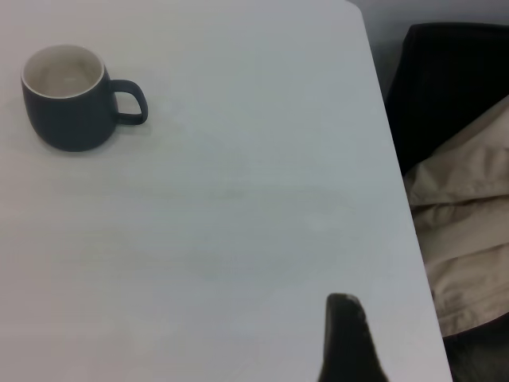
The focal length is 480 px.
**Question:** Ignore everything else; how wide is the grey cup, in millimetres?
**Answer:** About 98 millimetres.

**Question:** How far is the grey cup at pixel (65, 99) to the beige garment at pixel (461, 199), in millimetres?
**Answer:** About 509 millimetres.

